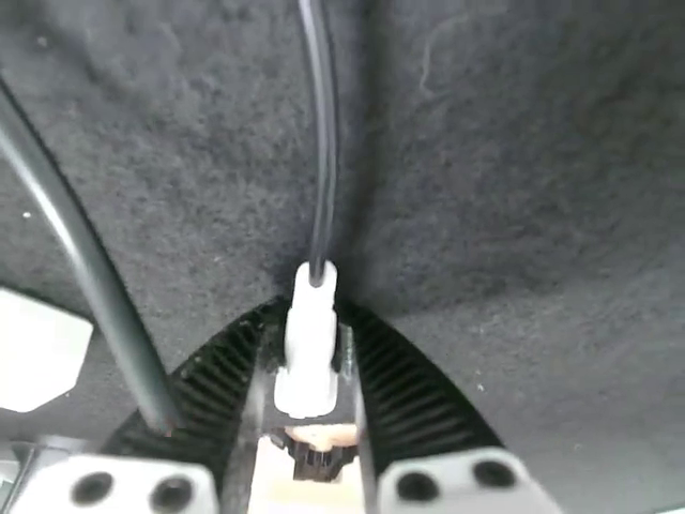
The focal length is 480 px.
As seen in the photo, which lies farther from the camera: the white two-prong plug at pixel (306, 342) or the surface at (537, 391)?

The surface at (537, 391).

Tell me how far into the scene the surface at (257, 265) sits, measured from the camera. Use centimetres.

10.9 cm.

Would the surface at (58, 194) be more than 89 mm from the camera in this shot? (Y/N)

N.

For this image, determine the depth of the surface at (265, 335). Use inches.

4.4 in.

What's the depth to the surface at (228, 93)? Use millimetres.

76 mm.

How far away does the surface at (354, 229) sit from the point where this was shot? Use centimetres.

9.8 cm.

